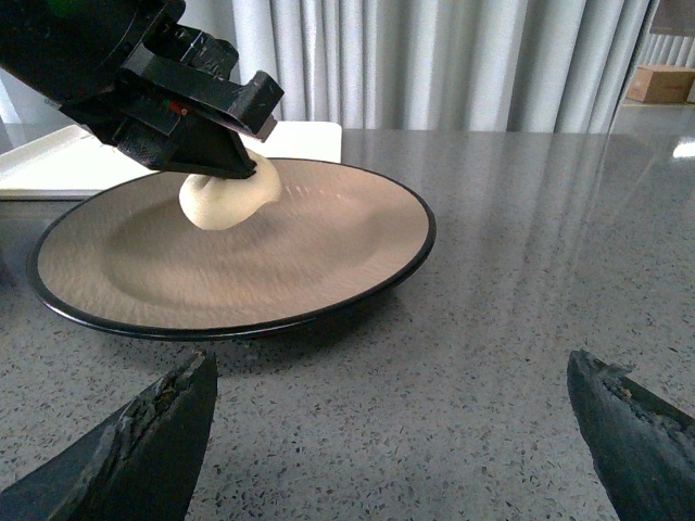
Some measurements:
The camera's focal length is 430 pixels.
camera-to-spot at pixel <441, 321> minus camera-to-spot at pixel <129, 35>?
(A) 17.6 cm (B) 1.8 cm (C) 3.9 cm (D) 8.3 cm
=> D
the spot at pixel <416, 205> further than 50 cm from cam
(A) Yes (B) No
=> B
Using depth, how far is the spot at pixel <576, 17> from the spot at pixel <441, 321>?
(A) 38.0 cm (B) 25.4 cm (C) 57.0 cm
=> C
